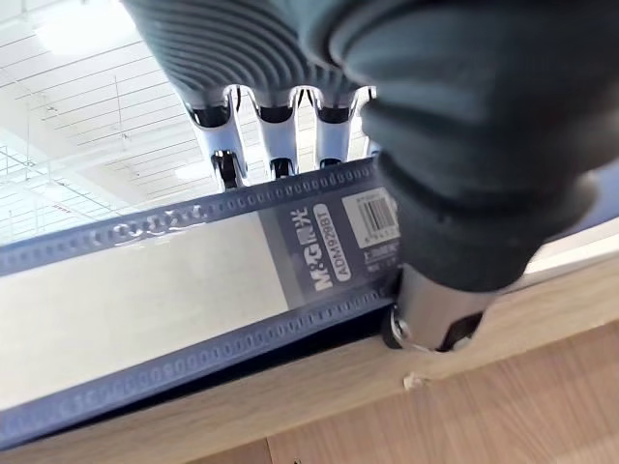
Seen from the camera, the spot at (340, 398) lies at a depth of 11 cm.
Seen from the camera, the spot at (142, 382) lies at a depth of 7 cm.
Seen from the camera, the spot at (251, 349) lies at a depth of 8 cm.
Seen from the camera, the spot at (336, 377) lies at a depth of 10 cm.
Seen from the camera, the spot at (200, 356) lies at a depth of 7 cm.
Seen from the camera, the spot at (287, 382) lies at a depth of 9 cm.
